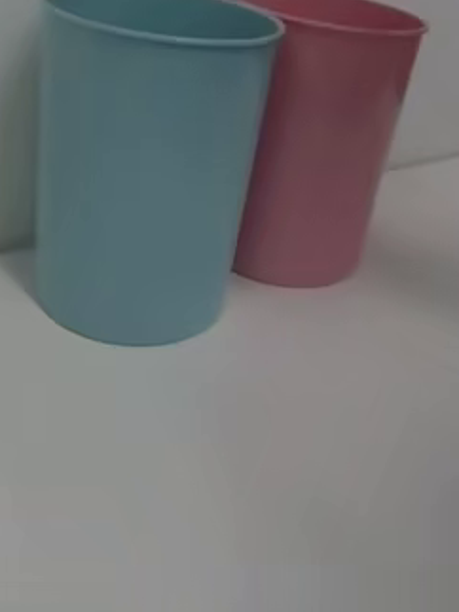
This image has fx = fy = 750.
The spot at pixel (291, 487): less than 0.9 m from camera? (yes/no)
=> yes
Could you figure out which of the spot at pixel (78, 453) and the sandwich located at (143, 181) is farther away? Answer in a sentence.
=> I can't see the sandwich here.
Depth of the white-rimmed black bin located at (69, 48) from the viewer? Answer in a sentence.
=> This image doesn't seem to have a white-rimmed black bin in it.
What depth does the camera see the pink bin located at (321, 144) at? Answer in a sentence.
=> The distance from the camera to the pink bin located at (321, 144) is 0.534 m.
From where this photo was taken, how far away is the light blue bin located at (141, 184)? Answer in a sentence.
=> The depth of the light blue bin located at (141, 184) is 0.442 m.
